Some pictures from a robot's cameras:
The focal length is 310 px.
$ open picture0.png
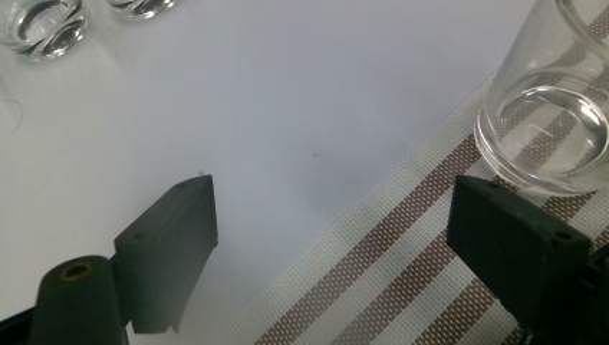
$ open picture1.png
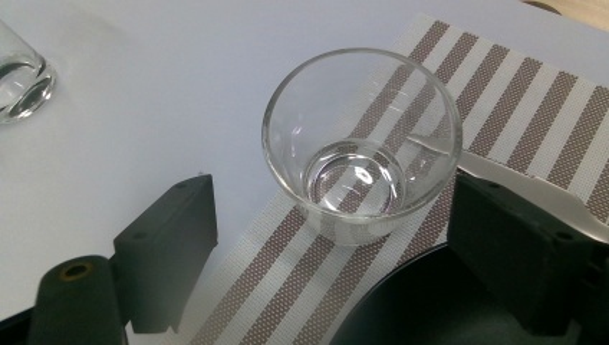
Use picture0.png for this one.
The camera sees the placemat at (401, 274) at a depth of 6 in.
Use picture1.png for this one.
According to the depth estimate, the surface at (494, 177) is 7 in from the camera.
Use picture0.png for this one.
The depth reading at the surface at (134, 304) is 3 in.
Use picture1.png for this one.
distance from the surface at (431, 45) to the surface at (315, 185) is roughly 5 in
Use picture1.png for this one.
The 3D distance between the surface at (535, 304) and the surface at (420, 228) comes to 5 in.
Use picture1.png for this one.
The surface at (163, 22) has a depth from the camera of 11 in.
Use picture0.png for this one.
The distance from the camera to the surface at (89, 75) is 9 in.
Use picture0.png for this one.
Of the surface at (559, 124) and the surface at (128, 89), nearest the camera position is the surface at (559, 124).
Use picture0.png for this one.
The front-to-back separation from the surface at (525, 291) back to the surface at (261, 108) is 5 in.
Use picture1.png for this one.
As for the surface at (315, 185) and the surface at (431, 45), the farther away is the surface at (431, 45).
